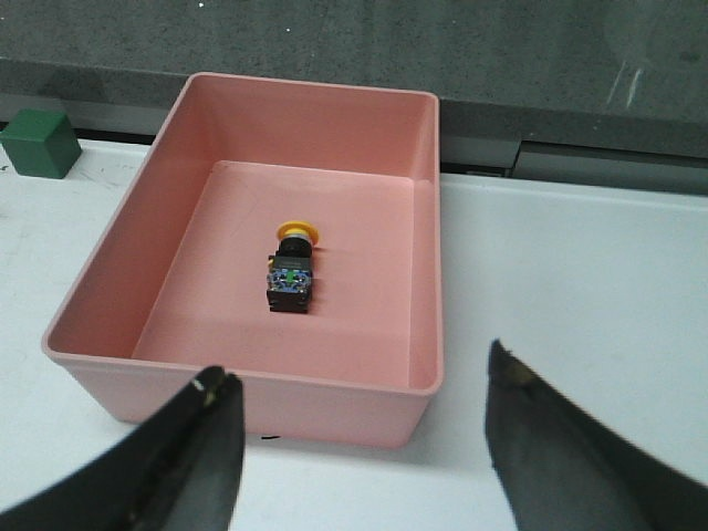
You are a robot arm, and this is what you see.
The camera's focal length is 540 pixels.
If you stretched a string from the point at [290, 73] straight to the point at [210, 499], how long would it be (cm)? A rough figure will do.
50 cm.
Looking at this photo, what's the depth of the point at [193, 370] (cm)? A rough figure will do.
31 cm.
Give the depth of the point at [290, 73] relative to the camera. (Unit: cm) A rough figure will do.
55 cm.
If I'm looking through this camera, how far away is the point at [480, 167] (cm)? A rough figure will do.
60 cm.
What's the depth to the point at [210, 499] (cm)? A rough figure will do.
10 cm.
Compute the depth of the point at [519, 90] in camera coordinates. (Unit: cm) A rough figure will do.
54 cm.
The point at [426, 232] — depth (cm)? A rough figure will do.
44 cm.
